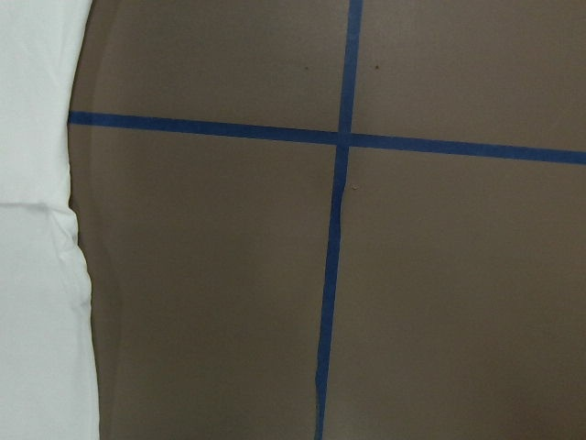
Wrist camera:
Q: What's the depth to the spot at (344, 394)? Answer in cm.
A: Close to 34.0 cm.
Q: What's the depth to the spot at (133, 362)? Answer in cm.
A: Close to 33.6 cm.
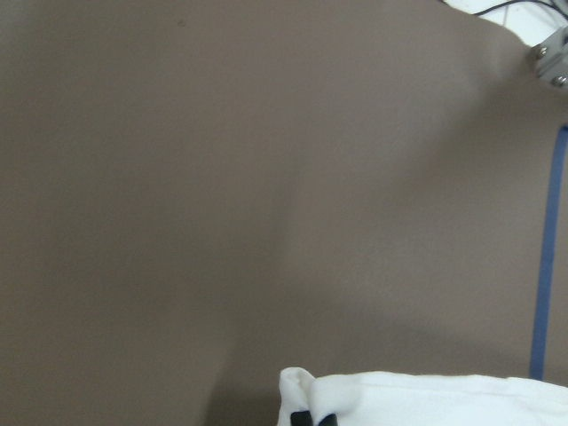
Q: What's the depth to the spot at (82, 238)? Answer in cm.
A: Close to 20.3 cm.
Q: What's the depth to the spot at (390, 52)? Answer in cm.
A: Close to 28.5 cm.
